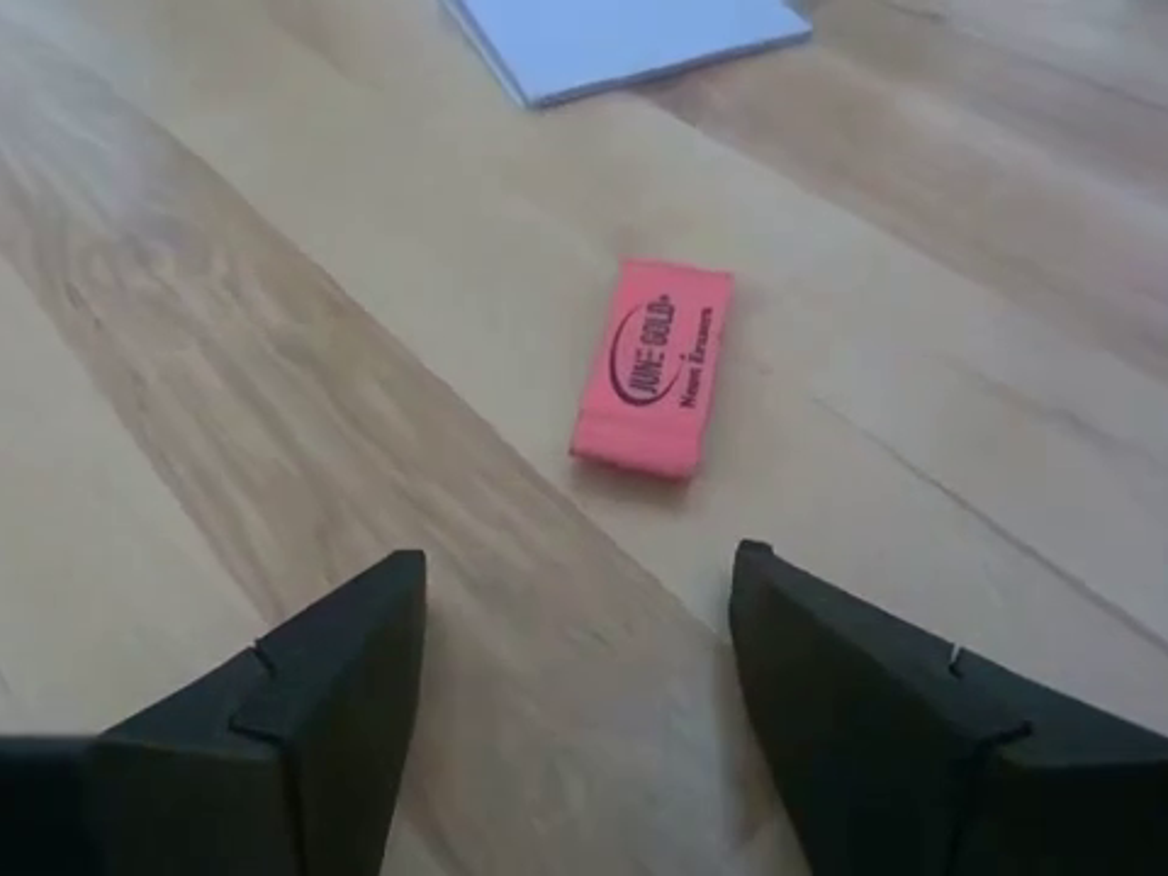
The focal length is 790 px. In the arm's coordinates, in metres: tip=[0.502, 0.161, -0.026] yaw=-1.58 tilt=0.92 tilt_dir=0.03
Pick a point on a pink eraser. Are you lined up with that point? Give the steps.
Pink eraser: pixel (638, 429)
Going straight down, the gripper lands at: (580, 575)
Error right in the image ≈ 0.009 m
Error up in the image ≈ 0.020 m
Image right, in the arm's axes = (cos(yaw), sin(yaw)) = (cos(-1.58), sin(-1.58)) = (-0.009, -1.000)
Image up, in the arm's axes = (-sin(yaw), cos(yaw)) = (1.000, -0.009)
Move = error right × image right + error up × image up = 0.009 × (-0.009, -1.000) + 0.020 × (1.000, -0.009) = (0.020, -0.009) m
New position = tip + move = (0.502, 0.161) + (0.020, -0.009) = (0.522, 0.152) m
Distance to move = √(0.020² + (-0.009)²) = 0.022 m
Lined up (within 0.02 m)? 0.022 ≥ 0.02, so no
